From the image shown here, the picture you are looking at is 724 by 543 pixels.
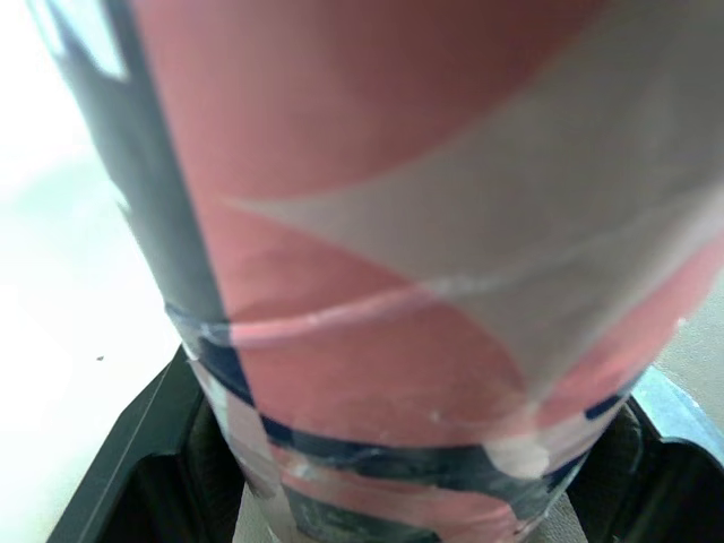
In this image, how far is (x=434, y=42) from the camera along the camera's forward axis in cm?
3.6

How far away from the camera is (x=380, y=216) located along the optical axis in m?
0.04

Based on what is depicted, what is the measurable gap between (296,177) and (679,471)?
6.5 cm

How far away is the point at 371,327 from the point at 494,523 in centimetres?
3.8

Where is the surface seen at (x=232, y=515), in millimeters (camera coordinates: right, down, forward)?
(-21, 39, 71)

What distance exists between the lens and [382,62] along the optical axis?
1.48 inches

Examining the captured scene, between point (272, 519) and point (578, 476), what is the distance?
0.165ft

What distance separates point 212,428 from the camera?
66 mm

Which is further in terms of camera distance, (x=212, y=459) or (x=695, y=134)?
(x=212, y=459)

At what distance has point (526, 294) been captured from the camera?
4.9cm

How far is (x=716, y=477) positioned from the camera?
57 mm

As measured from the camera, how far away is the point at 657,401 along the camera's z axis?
0.211 ft

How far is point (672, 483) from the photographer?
0.202 feet

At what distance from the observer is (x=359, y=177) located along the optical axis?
4.3 centimetres

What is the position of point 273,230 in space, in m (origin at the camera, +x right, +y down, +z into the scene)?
(-0.009, -0.004, 0.046)

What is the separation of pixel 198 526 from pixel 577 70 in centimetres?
7.5

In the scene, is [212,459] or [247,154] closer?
[247,154]

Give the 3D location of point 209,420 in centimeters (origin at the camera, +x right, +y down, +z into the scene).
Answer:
(-2.3, 2.2, 6.6)

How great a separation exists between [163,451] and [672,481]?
0.07 m

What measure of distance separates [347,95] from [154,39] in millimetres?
18
